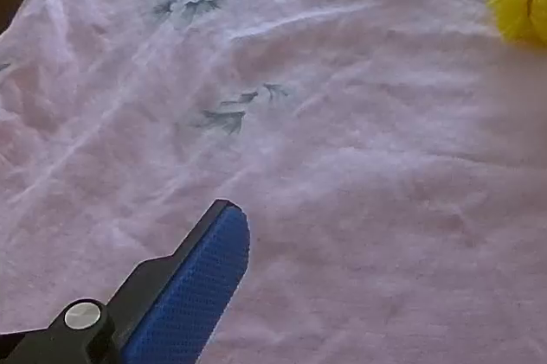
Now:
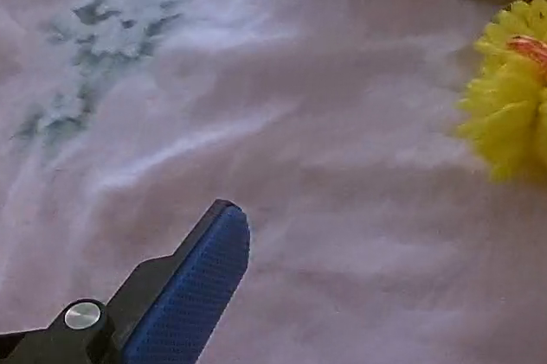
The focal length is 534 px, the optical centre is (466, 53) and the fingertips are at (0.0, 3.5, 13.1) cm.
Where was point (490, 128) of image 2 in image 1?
out of view
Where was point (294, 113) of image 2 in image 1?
[382, 5]
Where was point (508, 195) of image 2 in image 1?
[511, 52]
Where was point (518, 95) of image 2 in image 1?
out of view
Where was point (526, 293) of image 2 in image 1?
[518, 103]
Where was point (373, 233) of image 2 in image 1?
[427, 66]
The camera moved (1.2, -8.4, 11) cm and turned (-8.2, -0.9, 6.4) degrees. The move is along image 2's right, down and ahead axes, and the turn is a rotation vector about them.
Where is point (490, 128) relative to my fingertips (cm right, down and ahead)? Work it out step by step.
In image 1: out of view, so can't triangulate
Estimated depth ≈ 14.2 cm
Right of the camera = (x − centre x) × depth ÷ focal length = (490 − 466) × 14.2 ÷ 534 = 0.6 cm
Down from the camera = (y − centre y) × depth ÷ focal length = (128 − 53) × 14.2 ÷ 534 = 2.0 cm
Offset = (right, down, depth) − fingertips = (0.6, 2.0, 14.2) − (0.0, 3.5, 13.1) = (0.6, -1.5, 1.1) cm
Between the fingers? maybe
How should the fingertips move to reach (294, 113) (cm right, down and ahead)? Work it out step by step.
In image 1: (382, 5)
Lens distortion: small
Without the rotation = (382, 5) rotated by (8.2, 0.9, -6.4) degrees = (380, -64)
Shift in y = -64 − 113 = -177 px
Pixels from centre = -64 − 53 = -117 px
Depth = (focal length × move down − pixels from centre × move ahead) ÷ shift = (534 × (-8.4) − (-117) × 11) ÷ (-177) = (-4485.6 − (-1287)) ÷ (-177) = -3198.6 ÷ (-177) = 18.1 cm
Right of the camera ≈ -6.1 cm
Down from the camera ≈ 2.1 cm
Offset = (right, down, depth) − fingertips = (-6.1, 2.1, 18.1) − (0.0, 3.5, 13.1) = (-6.1, -1.4, 5.0) cm
Between the fingers? no
